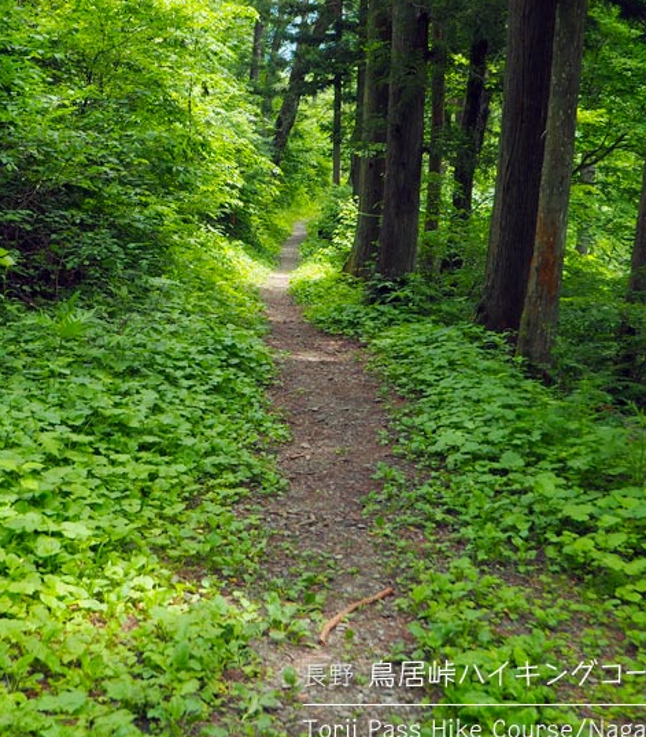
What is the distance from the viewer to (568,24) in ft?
25.0

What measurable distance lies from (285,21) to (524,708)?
2432 cm

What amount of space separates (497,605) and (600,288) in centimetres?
1028

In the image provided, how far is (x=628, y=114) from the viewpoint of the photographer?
13.4m

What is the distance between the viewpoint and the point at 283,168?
114ft

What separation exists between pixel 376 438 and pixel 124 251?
5.87 meters

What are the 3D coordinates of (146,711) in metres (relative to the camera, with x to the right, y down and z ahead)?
(-0.78, 1.52, 3.10)

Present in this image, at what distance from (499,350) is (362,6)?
1208 centimetres

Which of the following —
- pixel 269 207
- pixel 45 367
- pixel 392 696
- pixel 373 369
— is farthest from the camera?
pixel 269 207

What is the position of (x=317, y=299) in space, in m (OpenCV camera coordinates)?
(-0.11, -1.38, 14.54)

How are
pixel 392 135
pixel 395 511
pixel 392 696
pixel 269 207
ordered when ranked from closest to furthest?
pixel 392 696, pixel 395 511, pixel 392 135, pixel 269 207

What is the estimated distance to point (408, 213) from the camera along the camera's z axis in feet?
41.9

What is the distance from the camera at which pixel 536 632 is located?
3725 mm

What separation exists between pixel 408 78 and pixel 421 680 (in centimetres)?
1063

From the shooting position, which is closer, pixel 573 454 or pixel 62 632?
pixel 62 632

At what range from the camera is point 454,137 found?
13.5 metres

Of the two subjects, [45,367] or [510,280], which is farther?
[510,280]

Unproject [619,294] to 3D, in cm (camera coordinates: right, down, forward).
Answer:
(487, -121, 1178)

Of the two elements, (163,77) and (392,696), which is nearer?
(392,696)

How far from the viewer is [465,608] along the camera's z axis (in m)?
4.03

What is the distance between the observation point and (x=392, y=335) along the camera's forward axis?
10.5m

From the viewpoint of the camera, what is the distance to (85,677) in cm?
321

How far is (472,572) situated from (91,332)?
5179mm
